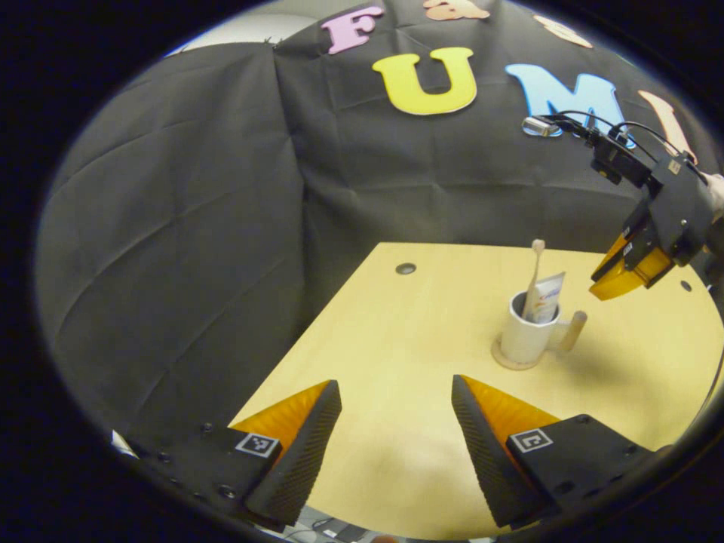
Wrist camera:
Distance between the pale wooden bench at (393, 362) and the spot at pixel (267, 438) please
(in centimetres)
37.8
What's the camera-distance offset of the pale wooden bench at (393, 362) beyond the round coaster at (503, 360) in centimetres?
8.0
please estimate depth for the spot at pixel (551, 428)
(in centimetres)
5.3
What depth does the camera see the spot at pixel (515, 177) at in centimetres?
55.4
